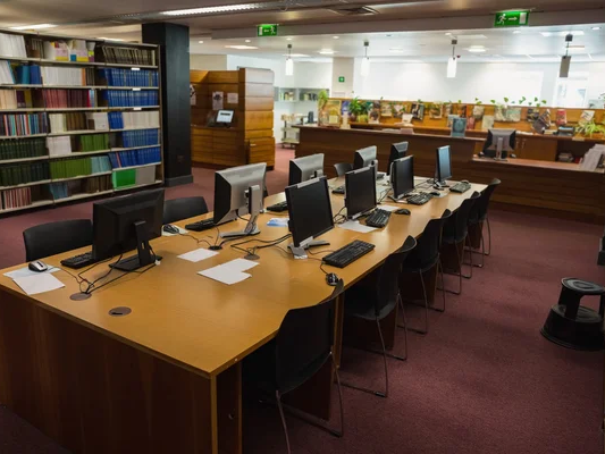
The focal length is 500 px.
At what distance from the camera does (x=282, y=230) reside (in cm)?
373

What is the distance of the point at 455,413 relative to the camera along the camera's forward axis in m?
2.86

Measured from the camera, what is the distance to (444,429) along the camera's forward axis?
2.72 meters

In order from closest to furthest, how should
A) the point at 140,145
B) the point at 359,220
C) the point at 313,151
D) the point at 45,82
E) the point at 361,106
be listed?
the point at 359,220 → the point at 45,82 → the point at 140,145 → the point at 313,151 → the point at 361,106

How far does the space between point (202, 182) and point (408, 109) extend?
557cm

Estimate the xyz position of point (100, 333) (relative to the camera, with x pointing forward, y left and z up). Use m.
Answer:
(2.11, 0.87, -0.46)

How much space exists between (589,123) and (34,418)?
990 cm

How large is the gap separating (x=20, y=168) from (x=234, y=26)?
468 centimetres

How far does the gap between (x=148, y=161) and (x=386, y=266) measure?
6.38m

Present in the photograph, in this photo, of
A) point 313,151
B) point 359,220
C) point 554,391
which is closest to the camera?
point 554,391

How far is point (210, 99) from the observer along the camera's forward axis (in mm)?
10802

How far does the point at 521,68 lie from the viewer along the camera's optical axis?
48.8ft

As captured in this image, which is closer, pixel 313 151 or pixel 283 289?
pixel 283 289

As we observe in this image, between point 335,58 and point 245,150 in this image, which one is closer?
point 245,150

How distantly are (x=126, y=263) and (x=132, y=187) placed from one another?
570 centimetres

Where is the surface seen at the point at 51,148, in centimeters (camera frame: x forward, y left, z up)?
(673, 345, 108)

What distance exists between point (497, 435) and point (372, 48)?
32.7 ft

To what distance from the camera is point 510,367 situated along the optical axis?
11.2ft

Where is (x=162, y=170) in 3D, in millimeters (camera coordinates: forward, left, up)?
(8618, 2444, 983)

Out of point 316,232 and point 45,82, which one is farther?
point 45,82

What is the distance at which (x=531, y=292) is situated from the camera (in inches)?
186

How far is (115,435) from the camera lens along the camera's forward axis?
220 centimetres

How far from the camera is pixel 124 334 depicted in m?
2.05
